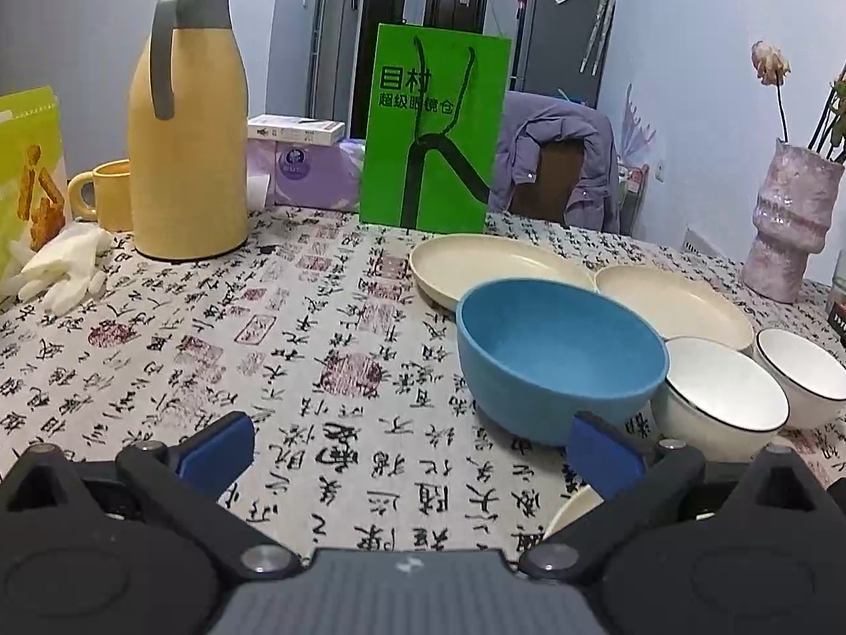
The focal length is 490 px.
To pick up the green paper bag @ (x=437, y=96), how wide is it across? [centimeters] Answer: 16.6 centimetres.
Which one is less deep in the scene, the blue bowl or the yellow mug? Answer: The blue bowl.
